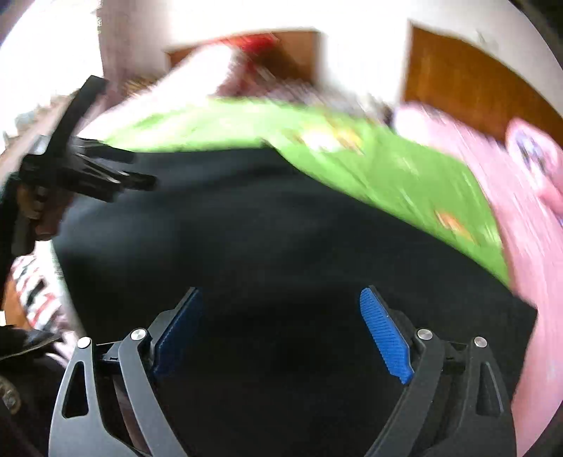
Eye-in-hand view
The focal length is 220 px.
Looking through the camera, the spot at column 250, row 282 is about 7.2in away.
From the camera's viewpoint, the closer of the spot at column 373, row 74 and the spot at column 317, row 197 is the spot at column 317, row 197.
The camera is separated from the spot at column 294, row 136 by 14.7in.
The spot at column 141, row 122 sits 19.1in from the camera.
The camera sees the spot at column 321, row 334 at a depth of 5.9in.
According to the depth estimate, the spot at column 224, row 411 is 4.4in from the camera.
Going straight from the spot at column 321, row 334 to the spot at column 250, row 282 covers 2.9in.
